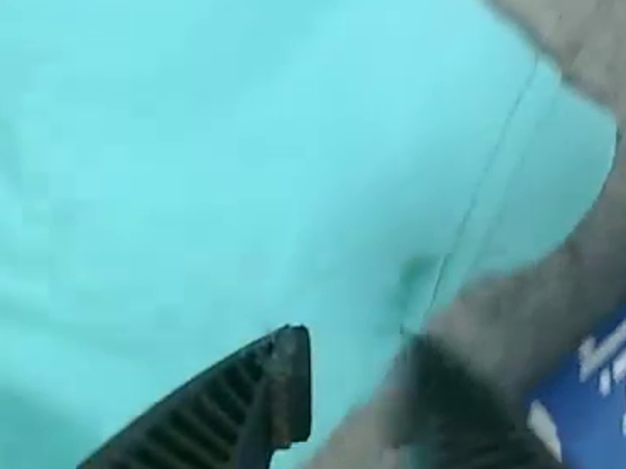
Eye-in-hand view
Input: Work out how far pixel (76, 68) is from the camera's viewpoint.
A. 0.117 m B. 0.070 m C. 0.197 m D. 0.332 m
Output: C
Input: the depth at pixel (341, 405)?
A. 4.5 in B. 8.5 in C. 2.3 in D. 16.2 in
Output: B
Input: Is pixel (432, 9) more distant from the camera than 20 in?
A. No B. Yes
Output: A
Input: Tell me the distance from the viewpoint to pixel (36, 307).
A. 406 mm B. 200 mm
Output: B
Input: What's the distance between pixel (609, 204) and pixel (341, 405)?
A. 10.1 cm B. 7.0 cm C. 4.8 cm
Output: A
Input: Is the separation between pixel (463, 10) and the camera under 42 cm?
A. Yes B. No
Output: A
